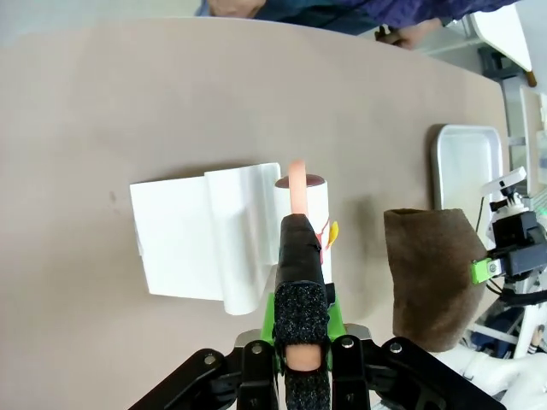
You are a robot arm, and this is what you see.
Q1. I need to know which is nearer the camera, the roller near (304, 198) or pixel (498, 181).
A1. the roller near (304, 198)

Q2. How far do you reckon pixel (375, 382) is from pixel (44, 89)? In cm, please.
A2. 31.3 centimeters

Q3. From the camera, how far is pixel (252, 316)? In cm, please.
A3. 32.9 centimeters

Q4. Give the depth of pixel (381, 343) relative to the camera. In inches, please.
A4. 17.5 inches

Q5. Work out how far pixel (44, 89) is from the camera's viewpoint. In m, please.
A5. 0.207 meters

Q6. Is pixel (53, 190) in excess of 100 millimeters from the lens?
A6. yes

